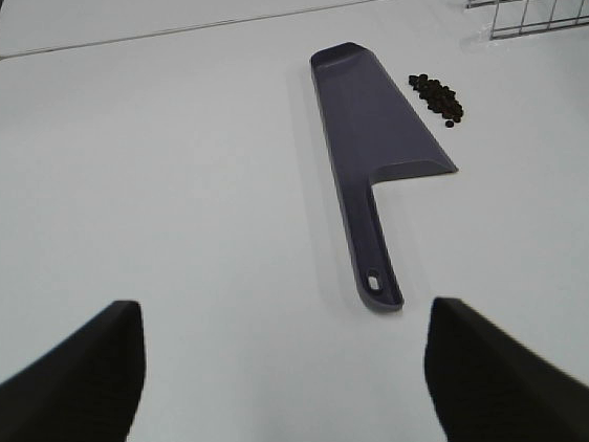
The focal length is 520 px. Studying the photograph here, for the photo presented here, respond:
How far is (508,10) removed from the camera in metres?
0.674

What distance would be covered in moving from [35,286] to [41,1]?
0.522m

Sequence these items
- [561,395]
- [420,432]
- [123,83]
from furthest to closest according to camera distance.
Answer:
1. [123,83]
2. [420,432]
3. [561,395]

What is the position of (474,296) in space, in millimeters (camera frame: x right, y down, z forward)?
(141, 59, 414)

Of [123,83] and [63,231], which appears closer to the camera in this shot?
[63,231]

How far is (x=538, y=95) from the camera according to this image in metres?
0.563

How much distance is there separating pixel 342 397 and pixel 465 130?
30.9cm

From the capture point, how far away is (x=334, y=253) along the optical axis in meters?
0.446

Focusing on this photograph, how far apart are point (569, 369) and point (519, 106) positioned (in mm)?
293

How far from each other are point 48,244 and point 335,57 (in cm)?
38.0

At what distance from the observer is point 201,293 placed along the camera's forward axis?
1.403 feet

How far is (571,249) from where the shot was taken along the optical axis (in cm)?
43.7

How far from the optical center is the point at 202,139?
1.797ft

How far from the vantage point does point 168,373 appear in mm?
386

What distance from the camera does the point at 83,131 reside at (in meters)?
0.567

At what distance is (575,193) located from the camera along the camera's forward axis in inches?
18.69

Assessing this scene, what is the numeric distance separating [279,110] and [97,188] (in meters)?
0.209

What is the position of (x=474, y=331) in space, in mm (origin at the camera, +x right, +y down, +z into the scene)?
(34, 21, 101)

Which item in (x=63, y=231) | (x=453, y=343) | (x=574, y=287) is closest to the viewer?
(x=453, y=343)

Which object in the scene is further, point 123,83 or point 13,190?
point 123,83

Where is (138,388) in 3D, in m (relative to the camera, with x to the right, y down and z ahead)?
(-0.035, 0.037, 0.117)

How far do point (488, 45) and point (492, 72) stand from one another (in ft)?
0.181

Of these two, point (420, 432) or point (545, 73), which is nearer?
point (420, 432)
